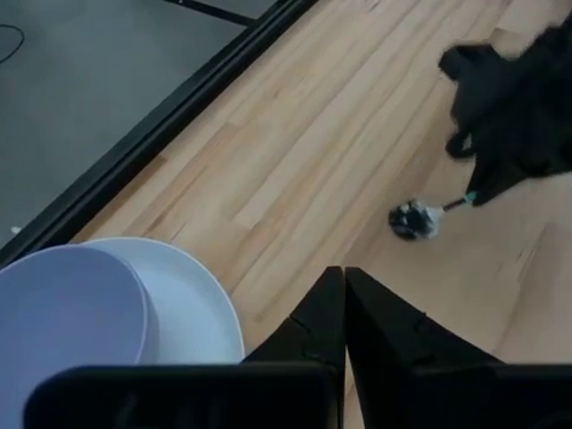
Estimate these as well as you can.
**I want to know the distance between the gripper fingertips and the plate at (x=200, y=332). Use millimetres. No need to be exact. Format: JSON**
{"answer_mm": 241}

